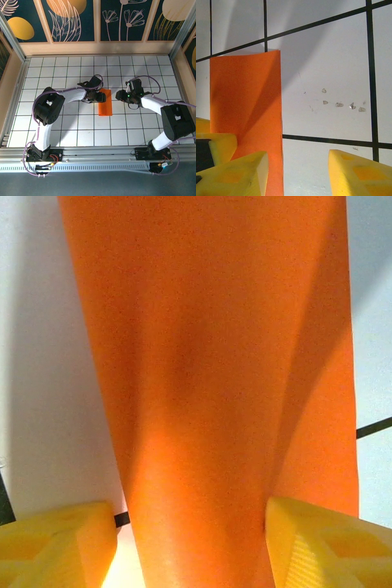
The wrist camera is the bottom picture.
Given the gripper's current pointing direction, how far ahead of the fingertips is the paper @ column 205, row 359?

Approximately 0.018 m.

